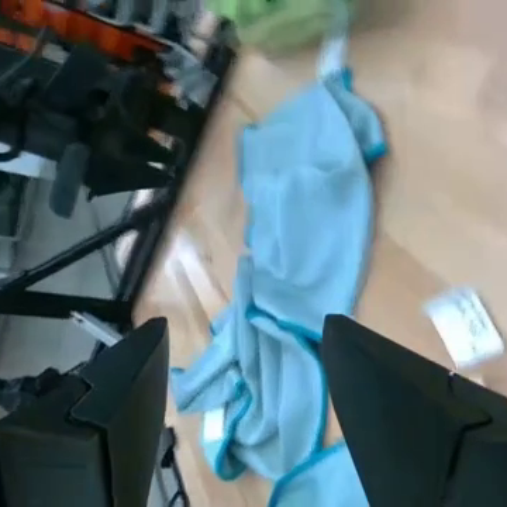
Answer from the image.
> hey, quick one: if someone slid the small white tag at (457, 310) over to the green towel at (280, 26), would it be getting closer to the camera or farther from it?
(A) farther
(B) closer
(A) farther
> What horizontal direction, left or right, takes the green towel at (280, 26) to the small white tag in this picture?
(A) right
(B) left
(A) right
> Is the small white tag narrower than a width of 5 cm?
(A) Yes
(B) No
(A) Yes
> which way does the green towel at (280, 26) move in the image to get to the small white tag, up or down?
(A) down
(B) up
(A) down
